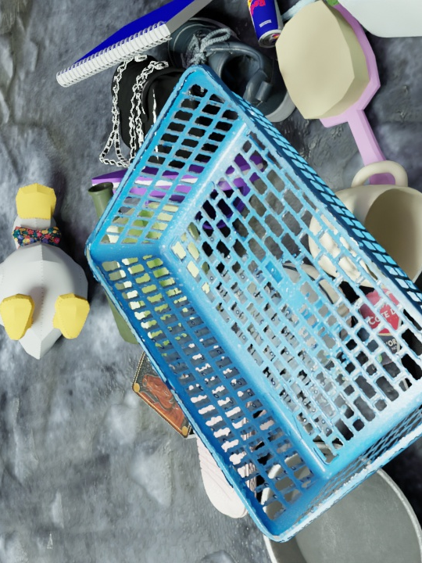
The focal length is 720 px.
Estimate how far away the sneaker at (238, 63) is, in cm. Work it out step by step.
Edge pixels: (171, 37), (295, 107)
Actual size across the line of sight ≈ 17.0 cm
Apparent size = √((295 − 171)² + (107 − 37)²) = 142 px
Distance from the camera = focal length × actual size ÷ apparent size = 720 × 17.0 ÷ 142 = 86.2 cm
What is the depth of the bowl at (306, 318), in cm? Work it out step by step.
Edge pixels: (255, 274), (340, 350)
Actual size across the line of sight ≈ 11.9 cm
Apparent size = √((340 − 255)² + (350 − 274)²) = 114 px
Distance from the camera = focal length × actual size ÷ apparent size = 720 × 11.9 ÷ 114 = 75.2 cm
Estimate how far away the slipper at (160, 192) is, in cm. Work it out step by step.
Edge pixels: (91, 189), (266, 166)
Actual size across the line of sight ≈ 21.8 cm
Apparent size = √((266 − 91)² + (189 − 166)²) = 177 px
Distance from the camera = focal length × actual size ÷ apparent size = 720 × 21.8 ÷ 177 = 88.7 cm
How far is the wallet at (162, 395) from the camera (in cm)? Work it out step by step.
Edge pixels: (138, 363), (190, 436)
Actual size across the line of sight ≈ 11.6 cm
Apparent size = √((190 − 138)² + (436 − 363)²) = 90 px
Distance from the camera = focal length × actual size ÷ apparent size = 720 × 11.6 ÷ 90 = 92.8 cm
